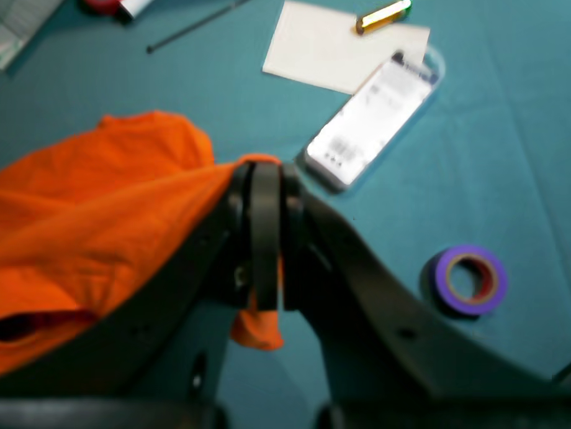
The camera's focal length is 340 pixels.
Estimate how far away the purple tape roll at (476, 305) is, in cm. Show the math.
Actual size ≈ 5.1 cm
Opposite edges: (455, 247), (484, 313)
Apparent size = √((484 − 455)² + (313 − 247)²) = 72 px
Distance = focal length × actual size ÷ apparent size = 340 × 5.1 ÷ 72 = 24.1 cm
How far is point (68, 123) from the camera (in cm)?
31.0
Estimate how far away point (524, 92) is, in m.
0.301
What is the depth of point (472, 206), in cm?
28.2
